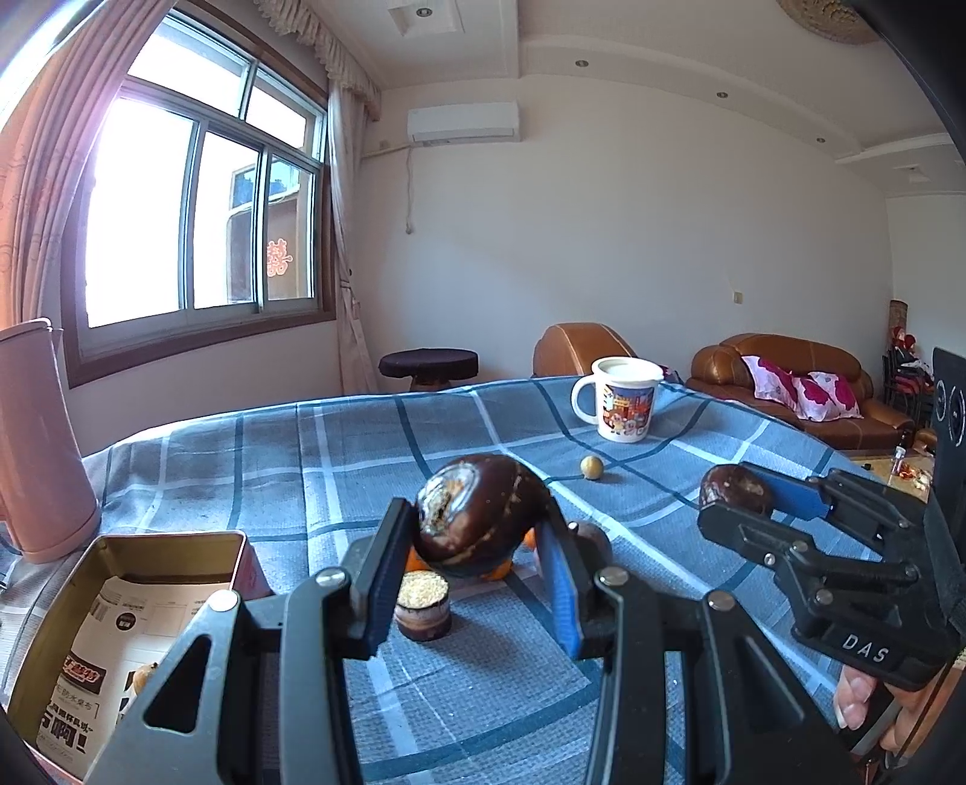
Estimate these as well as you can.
the dark brown round fruit at (477, 508)_width (meters) = 0.04
the small yellow fruit at (591, 467) z distance from camera (meters) = 0.37
farther from viewpoint the blue plaid cloth vs the dark brown round fruit at (477, 508) = blue plaid cloth
